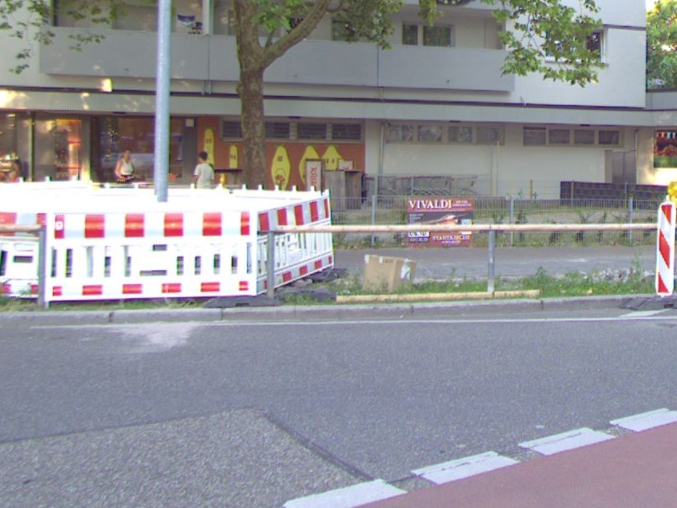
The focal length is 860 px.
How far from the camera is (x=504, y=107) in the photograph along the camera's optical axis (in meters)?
28.0

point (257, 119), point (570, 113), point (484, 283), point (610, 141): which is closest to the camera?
point (484, 283)

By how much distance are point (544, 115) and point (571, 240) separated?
13560mm

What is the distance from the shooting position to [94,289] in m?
9.69

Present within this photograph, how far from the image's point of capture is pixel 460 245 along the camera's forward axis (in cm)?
1506

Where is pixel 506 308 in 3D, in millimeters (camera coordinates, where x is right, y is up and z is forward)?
(1881, -595, 9560)

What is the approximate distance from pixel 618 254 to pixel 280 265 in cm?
605

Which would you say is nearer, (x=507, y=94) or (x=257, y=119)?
(x=257, y=119)

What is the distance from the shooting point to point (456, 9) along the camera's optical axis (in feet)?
98.0

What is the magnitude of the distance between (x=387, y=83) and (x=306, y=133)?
3207 millimetres

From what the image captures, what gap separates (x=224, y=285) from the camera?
31.6 feet

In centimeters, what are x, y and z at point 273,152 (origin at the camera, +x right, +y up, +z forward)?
(-208, 326, 2914)

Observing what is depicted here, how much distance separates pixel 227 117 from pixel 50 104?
5.32 meters

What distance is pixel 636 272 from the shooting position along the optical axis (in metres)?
10.5

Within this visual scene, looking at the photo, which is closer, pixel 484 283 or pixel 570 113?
pixel 484 283

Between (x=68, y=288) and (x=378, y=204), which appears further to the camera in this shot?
(x=378, y=204)

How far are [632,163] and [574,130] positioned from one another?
2426mm

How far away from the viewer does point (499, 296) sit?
973cm

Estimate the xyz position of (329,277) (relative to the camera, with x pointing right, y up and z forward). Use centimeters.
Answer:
(-8, -29, 1131)

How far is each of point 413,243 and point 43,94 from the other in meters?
15.4

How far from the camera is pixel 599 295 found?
9.75 meters

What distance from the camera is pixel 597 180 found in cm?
2638

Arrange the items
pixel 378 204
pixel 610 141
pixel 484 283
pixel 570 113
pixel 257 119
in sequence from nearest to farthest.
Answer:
1. pixel 484 283
2. pixel 257 119
3. pixel 378 204
4. pixel 570 113
5. pixel 610 141
